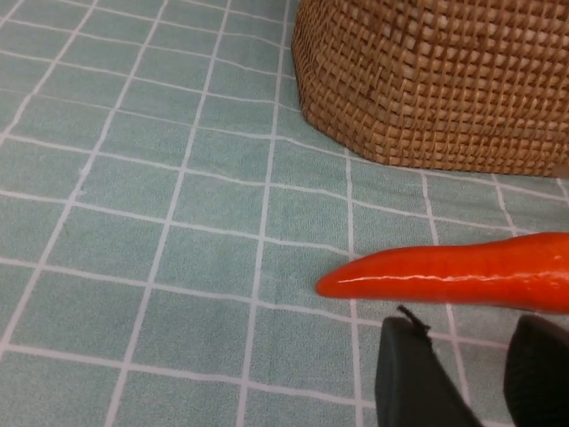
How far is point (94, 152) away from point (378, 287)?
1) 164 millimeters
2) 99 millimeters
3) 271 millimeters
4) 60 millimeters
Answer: 1)
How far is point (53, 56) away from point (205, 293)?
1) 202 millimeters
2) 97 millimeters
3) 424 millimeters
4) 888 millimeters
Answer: 1)
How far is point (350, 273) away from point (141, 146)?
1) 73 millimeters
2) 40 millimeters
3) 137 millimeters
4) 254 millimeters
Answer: 3)
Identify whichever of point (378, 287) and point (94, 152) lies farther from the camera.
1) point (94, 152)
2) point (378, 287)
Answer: 1)
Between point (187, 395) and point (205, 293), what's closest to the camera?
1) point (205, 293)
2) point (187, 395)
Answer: 2)
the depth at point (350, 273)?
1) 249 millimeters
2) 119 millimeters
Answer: 1)
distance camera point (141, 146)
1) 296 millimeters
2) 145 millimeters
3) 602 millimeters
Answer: 1)
